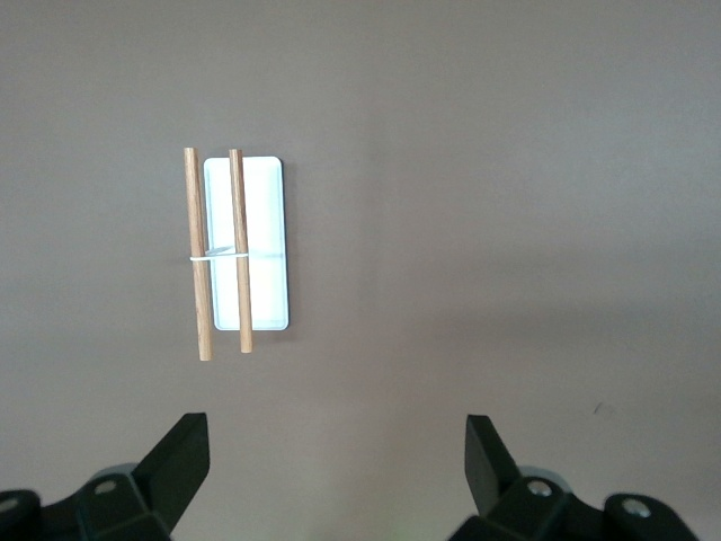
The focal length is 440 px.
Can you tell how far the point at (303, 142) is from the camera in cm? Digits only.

59.2

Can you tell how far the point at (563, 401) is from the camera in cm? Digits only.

63.0

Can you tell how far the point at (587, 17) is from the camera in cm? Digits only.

55.5

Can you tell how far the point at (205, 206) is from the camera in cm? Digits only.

60.6

